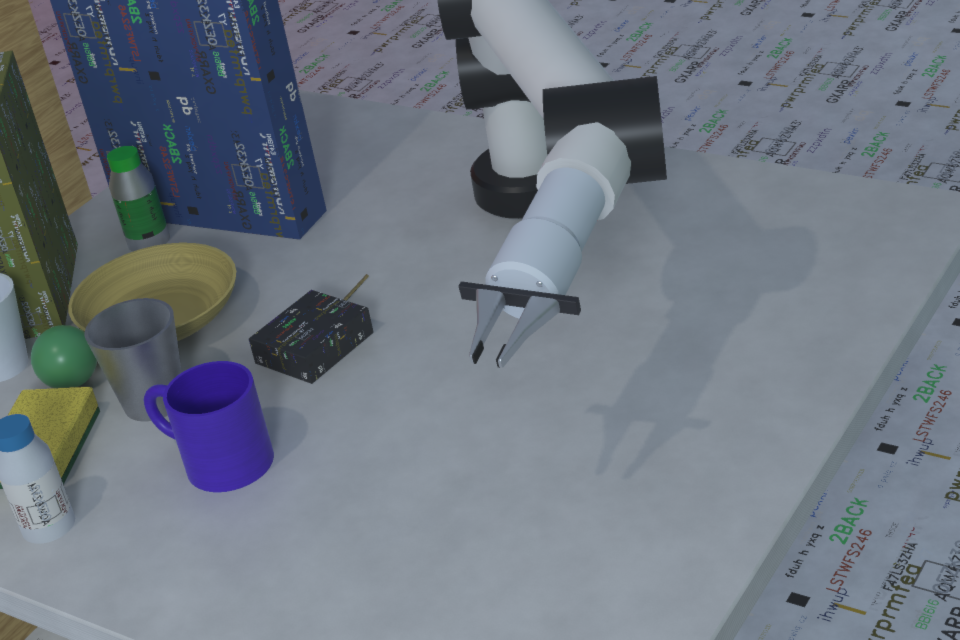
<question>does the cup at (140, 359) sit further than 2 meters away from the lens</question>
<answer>no</answer>
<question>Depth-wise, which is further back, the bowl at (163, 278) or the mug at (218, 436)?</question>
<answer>the bowl</answer>
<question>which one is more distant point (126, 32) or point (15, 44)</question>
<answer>point (15, 44)</answer>
